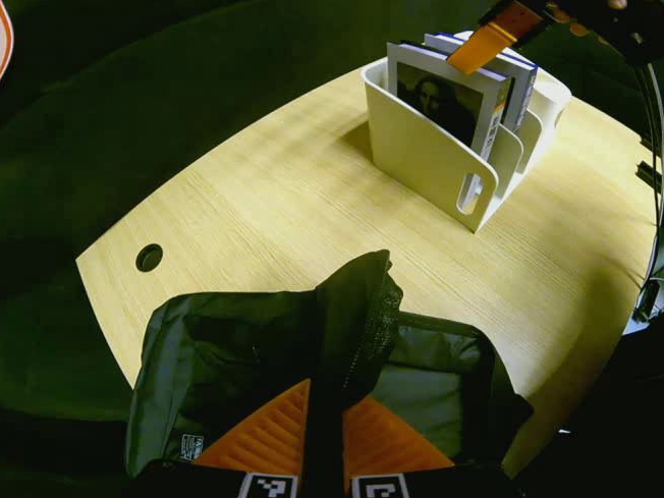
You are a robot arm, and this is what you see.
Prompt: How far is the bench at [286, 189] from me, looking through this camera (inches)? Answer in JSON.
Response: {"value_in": 20.8}

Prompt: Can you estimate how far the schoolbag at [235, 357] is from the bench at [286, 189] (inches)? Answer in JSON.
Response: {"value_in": 12.6}

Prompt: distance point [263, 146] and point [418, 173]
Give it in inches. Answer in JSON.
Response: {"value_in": 12.1}

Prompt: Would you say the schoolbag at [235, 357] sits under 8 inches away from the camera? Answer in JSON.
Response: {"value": false}

